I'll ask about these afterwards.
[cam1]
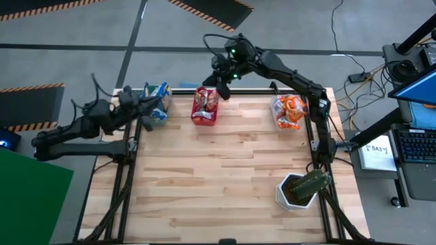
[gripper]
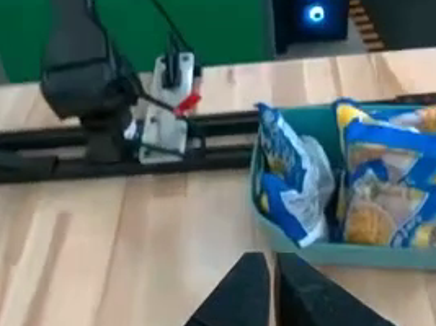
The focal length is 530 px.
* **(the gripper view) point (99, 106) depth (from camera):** 21.0 in.
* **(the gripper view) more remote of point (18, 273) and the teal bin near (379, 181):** Point (18, 273).
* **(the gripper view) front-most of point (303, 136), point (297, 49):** Point (303, 136).
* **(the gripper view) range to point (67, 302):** 20.0 in.
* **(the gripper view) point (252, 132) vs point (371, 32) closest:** Point (252, 132).
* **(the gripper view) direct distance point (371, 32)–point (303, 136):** 71.0 in.
